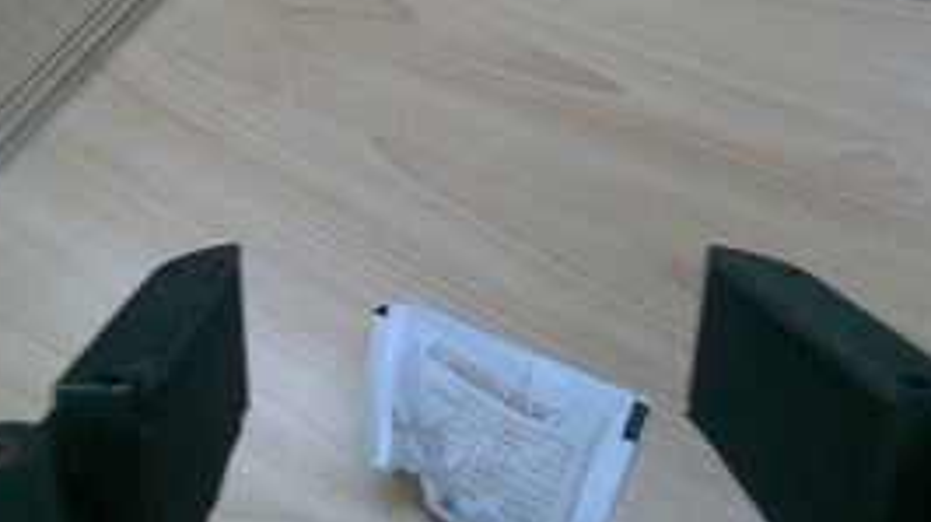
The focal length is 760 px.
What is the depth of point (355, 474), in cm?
17.6
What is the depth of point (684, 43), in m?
0.239
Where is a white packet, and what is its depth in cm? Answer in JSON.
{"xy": [512, 432], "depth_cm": 17.6}
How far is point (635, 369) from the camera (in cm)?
18.6
